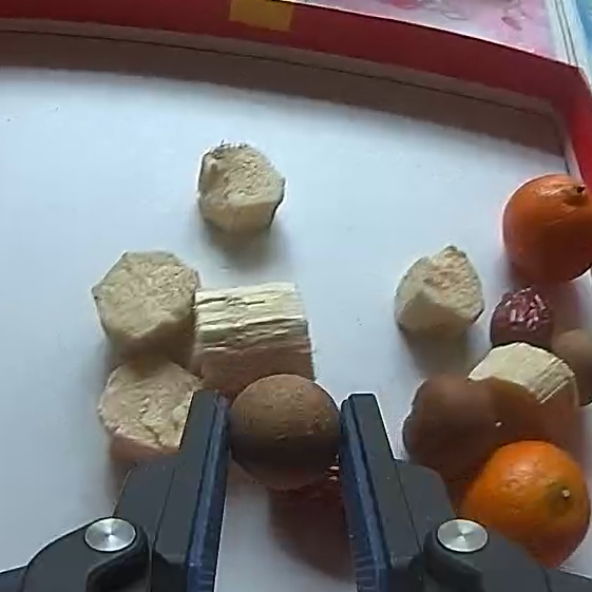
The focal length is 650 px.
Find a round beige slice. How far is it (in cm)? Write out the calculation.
Location: (144, 299)
Edges: (95, 303), (193, 303)
Apparent size = 193 − 95 = 98 px
Actual size ≈ 2.6 cm
Depth = focal length × actual size ÷ apparent size = 650 × 2.6 ÷ 98 = 17.2 cm
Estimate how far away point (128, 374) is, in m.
0.16
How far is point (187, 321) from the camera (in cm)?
16.1
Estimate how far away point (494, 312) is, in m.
0.18
